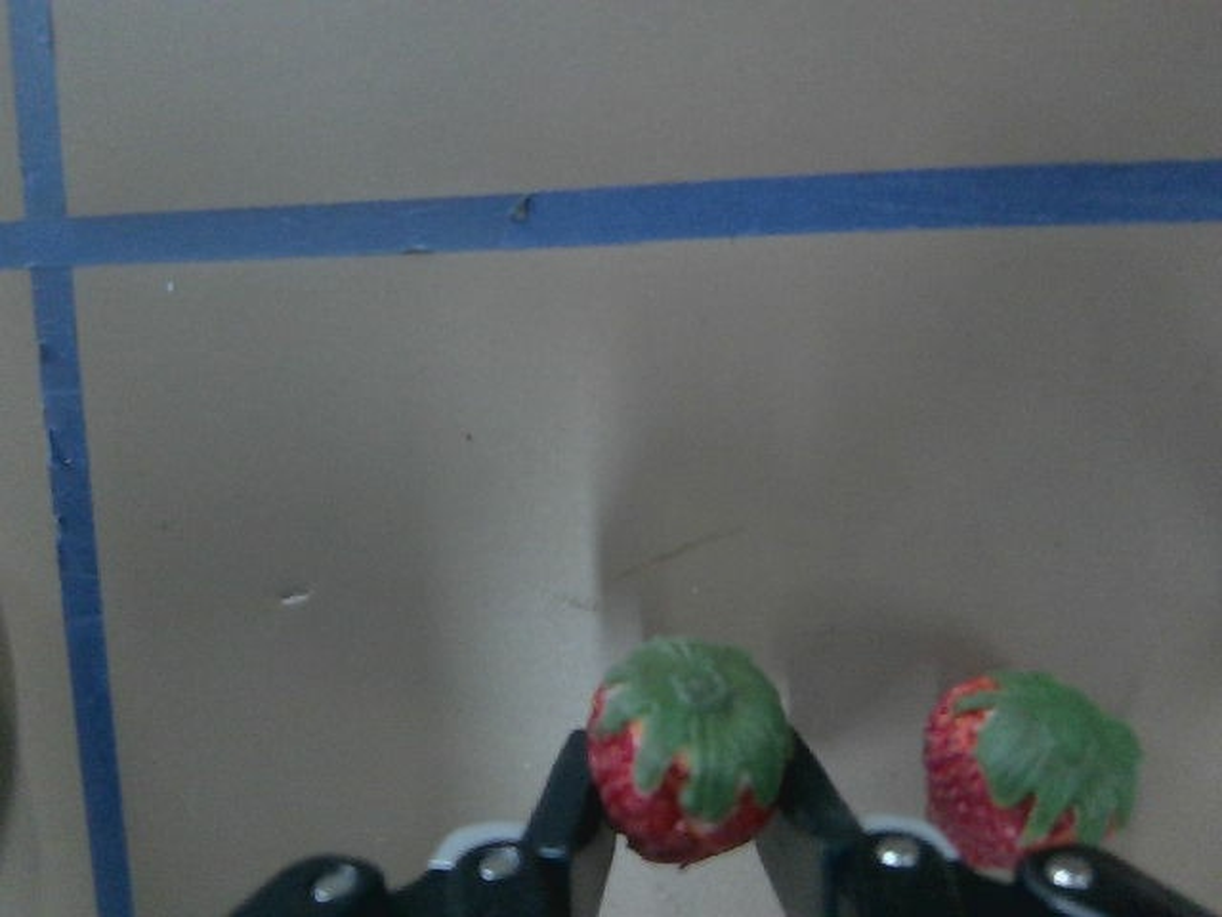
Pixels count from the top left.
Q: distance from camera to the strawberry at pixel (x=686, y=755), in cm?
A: Its depth is about 12.7 cm.
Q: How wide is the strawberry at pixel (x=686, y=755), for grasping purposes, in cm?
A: That'd be about 3.1 cm.
